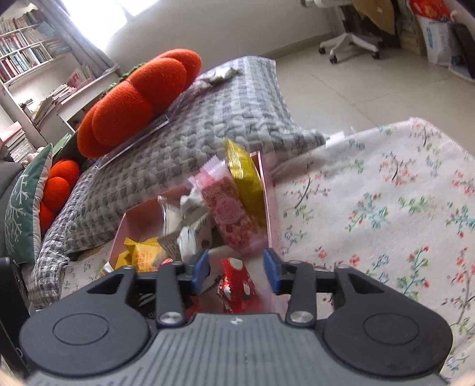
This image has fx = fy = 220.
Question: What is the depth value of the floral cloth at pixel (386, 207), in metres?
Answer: About 0.190 metres.

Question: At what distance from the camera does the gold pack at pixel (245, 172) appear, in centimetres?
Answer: About 20.3 centimetres.

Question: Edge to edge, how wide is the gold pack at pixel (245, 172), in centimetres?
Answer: About 2.3 centimetres.

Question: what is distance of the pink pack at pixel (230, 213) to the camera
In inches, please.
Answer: About 8.6 inches.

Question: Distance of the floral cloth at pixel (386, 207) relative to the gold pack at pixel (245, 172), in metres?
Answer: About 0.151 metres.

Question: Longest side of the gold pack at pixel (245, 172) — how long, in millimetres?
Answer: About 96 millimetres.

